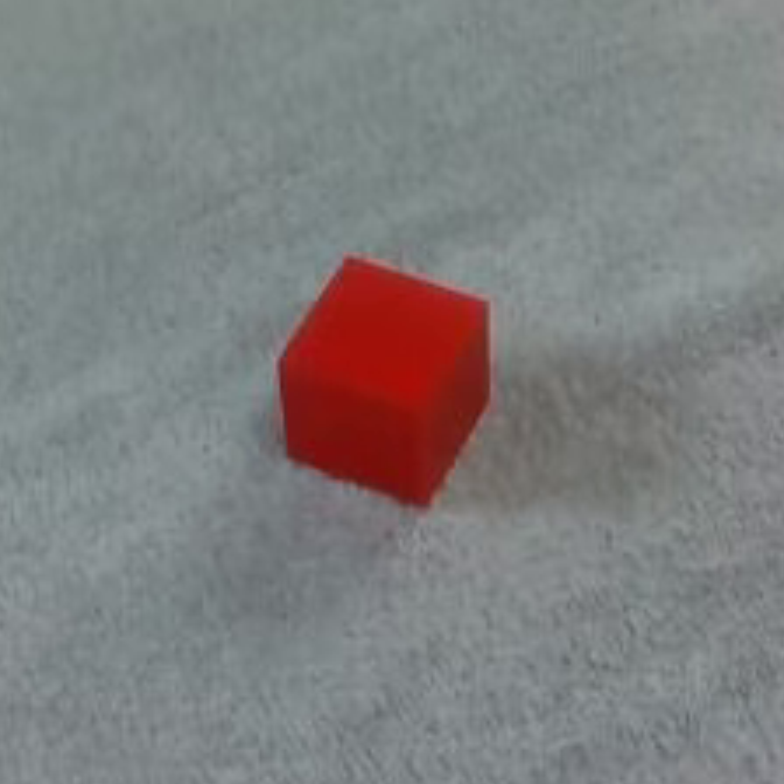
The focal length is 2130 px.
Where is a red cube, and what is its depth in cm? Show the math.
Pixel: (386, 369)
Endpoints: (349, 481), (417, 279)
Apparent size = √((417 - 349)² + (481 - 279)²) = 213 px
Physical size ≈ 5.3 cm
Distance from the camera = focal length · physical size / apparent size = 2130 · 5.3 / 213 = 53.0 cm
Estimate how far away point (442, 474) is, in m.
0.531
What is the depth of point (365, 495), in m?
0.532
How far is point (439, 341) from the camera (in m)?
0.513
